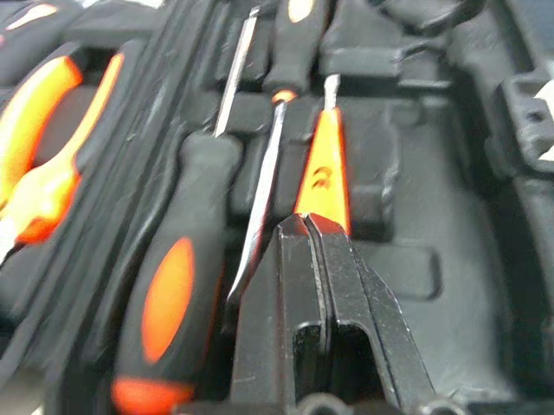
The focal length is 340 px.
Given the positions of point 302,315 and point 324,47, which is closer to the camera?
point 302,315

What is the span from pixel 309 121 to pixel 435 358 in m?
0.088

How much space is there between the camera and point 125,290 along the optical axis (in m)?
0.101

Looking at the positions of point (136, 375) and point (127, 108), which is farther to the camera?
point (127, 108)

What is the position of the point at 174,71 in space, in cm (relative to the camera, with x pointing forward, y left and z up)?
(14.2, 4.2, 5.7)

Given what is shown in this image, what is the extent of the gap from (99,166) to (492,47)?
0.528 feet

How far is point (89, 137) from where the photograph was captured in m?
0.127

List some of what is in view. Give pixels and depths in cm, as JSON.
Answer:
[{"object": "slim red-orange screwdriver", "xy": [320, 169], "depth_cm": 11.6}]

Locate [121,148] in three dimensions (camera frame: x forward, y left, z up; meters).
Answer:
(0.121, 0.055, 0.021)

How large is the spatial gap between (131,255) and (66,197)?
1.37 inches

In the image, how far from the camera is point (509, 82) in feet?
0.408

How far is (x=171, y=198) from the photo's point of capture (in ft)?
0.376

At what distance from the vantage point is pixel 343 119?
0.415 feet

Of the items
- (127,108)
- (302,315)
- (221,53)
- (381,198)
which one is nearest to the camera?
(302,315)

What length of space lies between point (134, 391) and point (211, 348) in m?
0.021

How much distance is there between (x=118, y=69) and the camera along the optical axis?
14.5 centimetres

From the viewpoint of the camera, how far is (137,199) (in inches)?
4.43

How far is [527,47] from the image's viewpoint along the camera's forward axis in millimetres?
133
